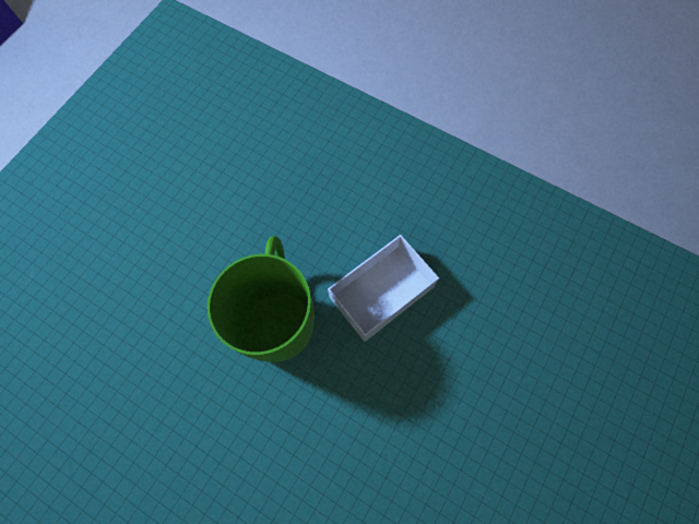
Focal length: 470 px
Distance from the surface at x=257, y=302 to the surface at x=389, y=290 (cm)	15.7 cm
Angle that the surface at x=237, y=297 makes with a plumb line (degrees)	5°
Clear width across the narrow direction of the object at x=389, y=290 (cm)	6.4 cm
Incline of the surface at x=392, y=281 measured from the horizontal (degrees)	0°
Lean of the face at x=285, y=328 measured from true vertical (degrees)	90°
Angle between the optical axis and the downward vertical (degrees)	19°
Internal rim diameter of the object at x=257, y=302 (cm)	9.2 cm
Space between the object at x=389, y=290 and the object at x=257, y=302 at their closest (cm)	2.4 cm
